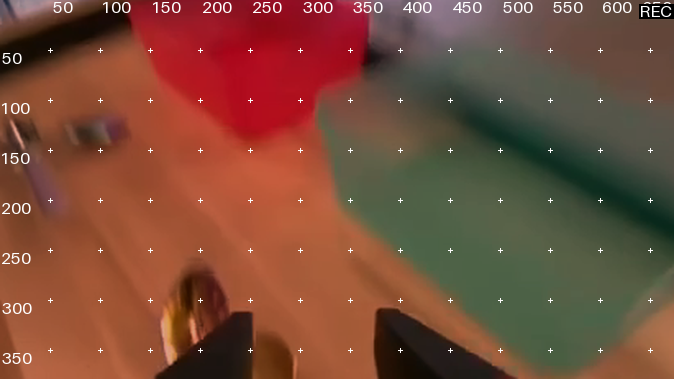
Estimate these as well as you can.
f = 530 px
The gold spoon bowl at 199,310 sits 16cm from the gripper's fingertips.
